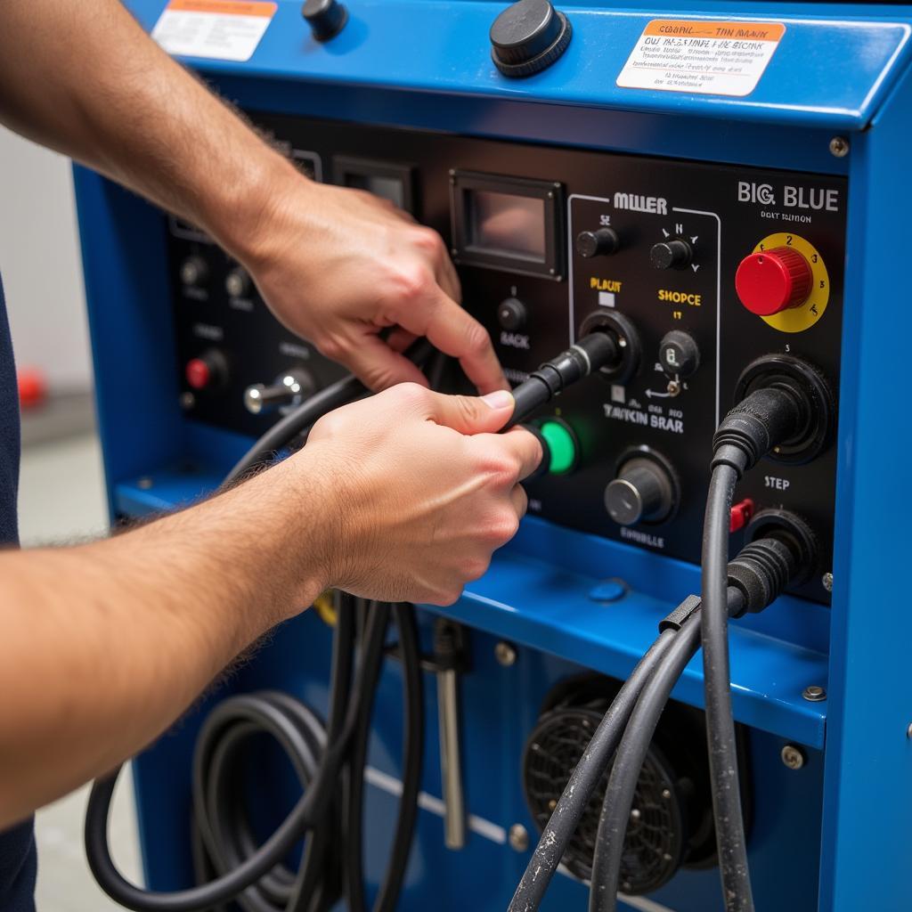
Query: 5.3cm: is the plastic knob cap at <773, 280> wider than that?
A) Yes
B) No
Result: B
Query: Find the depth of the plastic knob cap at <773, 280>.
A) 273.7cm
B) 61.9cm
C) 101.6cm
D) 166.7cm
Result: C
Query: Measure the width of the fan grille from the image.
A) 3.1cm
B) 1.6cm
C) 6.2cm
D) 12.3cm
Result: D
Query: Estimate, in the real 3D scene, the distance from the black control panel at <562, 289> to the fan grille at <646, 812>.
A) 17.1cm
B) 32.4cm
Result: B
